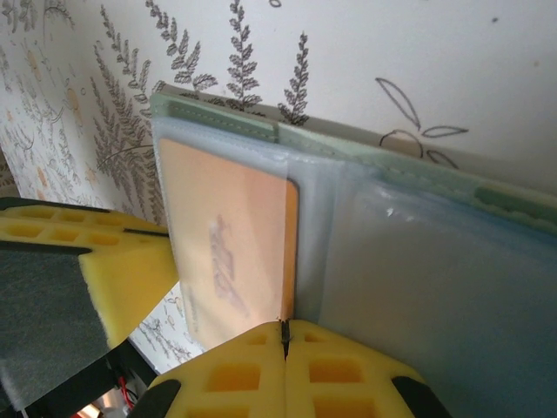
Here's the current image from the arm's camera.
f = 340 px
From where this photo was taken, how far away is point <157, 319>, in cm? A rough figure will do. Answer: 21 centimeters
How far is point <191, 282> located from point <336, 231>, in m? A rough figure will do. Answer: 0.07 meters
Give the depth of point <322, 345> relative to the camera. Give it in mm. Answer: 75 millimeters
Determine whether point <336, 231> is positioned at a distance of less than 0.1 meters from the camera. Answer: Yes
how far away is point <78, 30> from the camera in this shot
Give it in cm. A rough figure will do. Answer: 14 centimeters
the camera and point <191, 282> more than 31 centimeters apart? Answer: No
